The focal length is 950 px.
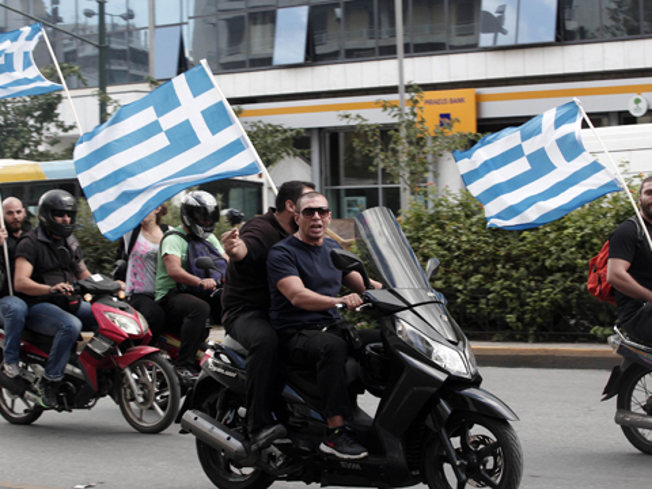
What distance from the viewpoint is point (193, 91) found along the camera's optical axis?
6.99m

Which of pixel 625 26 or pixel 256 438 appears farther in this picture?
pixel 625 26

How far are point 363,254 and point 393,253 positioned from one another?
17 centimetres

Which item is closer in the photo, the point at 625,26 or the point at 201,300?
the point at 201,300

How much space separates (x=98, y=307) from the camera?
7.23 meters

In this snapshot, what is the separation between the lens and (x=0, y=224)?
7.52 metres

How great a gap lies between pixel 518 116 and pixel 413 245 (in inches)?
663

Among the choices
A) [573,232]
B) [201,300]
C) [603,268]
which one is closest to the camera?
[603,268]

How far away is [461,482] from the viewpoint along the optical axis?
445 cm

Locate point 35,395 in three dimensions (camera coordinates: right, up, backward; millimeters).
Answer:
(-2251, -1176, -7361)

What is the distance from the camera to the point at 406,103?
19656 mm

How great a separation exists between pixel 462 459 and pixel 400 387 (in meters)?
0.44

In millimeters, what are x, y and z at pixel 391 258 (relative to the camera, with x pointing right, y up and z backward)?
(332, -72, -4811)

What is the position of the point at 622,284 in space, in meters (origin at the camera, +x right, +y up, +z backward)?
(1.84, -0.25, -5.96)

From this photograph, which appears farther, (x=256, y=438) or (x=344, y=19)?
(x=344, y=19)

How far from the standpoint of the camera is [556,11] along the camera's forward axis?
26.8 m

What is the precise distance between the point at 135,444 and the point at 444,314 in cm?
308

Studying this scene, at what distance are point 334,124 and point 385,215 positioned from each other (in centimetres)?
2556

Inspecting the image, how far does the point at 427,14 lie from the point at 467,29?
4.68 ft

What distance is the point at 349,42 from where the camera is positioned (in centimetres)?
3027

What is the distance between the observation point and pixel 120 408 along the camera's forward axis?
747cm

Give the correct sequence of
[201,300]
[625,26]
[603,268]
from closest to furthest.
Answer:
[603,268] → [201,300] → [625,26]

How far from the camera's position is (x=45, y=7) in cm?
3645
